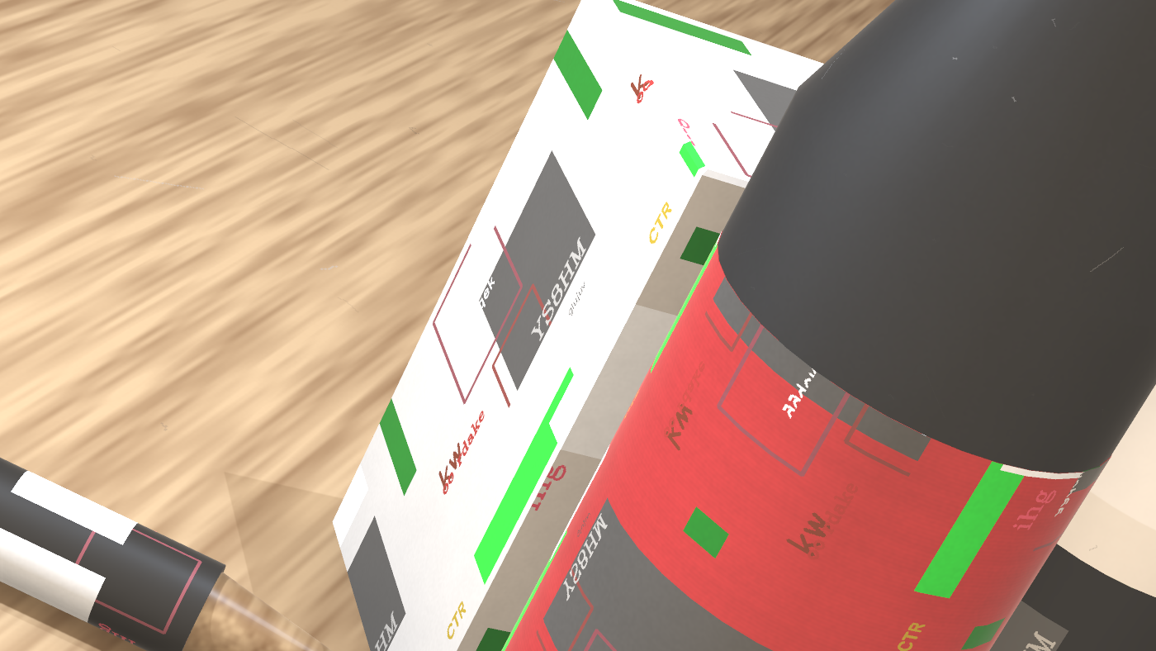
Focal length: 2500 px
Q1. How far does the camera sit from the surface at [380, 425]?
A1. About 449mm.

Q2. How far does the camera sit from the surface at [458, 582]?
A2. About 402mm.

Q3. How far does the camera sit from the surface at [124, 412]?
A3. About 461mm.

Q4. How far does the camera sit from the surface at [476, 550]?
A4. About 399mm.

Q5. How far does the camera sit from the surface at [625, 127]?
A5. About 387mm.

Q6. How far does the camera sit from the surface at [768, 531]?
A6. About 320mm.

Q7. Let me know the depth of the surface at [417, 454].
A7. The camera is 430mm from the surface at [417, 454].

